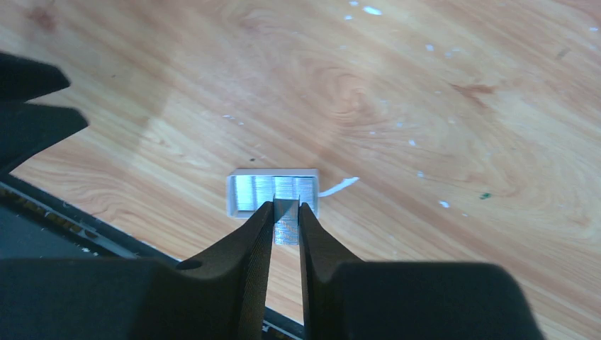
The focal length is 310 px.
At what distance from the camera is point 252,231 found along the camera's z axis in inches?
4.07

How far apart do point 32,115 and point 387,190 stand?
188 millimetres

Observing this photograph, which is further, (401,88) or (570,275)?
(570,275)

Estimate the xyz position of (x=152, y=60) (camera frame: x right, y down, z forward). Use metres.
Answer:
(-0.090, -0.066, 0.187)

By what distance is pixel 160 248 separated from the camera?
22.8cm

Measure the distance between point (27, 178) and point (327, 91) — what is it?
0.225 meters

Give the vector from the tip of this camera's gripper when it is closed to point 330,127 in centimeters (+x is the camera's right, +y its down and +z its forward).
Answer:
(2.6, -4.4, 4.0)

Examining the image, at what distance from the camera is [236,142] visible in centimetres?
19.7

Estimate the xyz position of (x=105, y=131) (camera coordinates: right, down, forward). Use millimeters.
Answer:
(-130, -25, 204)

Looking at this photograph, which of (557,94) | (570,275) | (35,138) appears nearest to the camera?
(35,138)

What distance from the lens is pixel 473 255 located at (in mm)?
205

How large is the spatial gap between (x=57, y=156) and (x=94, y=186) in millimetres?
33

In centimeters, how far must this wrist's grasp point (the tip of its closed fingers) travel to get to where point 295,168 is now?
5.3

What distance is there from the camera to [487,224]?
0.197 metres

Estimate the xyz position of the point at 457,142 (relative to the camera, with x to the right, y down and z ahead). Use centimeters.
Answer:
(9.7, -1.6, 18.3)

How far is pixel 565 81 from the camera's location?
168 mm

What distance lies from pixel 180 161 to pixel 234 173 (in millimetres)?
39

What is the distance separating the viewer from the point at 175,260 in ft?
0.754

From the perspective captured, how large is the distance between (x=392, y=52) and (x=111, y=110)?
181 mm

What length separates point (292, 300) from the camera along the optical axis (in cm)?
23.0

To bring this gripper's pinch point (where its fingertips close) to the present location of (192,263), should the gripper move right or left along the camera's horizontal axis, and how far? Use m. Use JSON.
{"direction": "left", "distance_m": 0.020}

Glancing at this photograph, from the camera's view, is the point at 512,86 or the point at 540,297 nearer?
the point at 512,86

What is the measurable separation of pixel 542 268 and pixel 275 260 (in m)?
0.181

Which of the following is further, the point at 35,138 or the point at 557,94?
the point at 557,94

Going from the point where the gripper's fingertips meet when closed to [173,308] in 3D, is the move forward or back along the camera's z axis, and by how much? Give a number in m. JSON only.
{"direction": "back", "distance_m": 0.110}

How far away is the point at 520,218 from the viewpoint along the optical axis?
0.194 meters

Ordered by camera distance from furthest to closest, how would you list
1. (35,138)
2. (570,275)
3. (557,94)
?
(570,275) → (557,94) → (35,138)
